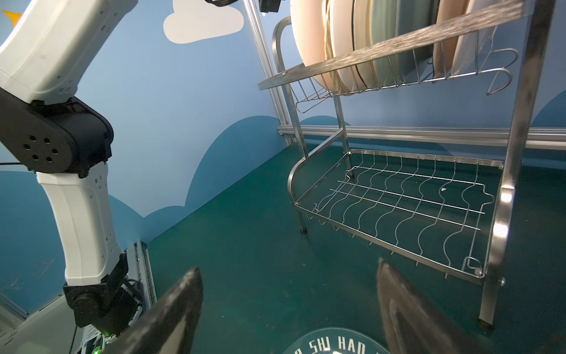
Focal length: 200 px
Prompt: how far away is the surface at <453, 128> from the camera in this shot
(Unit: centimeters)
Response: 49.2cm

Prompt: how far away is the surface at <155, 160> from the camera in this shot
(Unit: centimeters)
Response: 68.2cm

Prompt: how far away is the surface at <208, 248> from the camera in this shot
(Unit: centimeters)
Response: 54.0cm

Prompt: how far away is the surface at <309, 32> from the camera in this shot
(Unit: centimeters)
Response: 25.6cm

